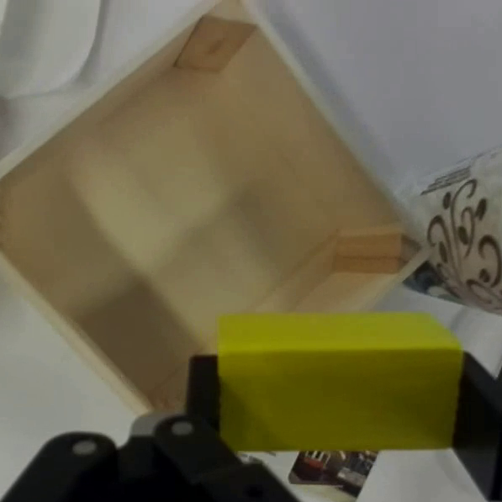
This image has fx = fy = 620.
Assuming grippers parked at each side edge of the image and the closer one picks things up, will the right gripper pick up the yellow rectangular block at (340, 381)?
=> yes
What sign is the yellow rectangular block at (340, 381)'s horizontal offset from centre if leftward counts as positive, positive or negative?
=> negative
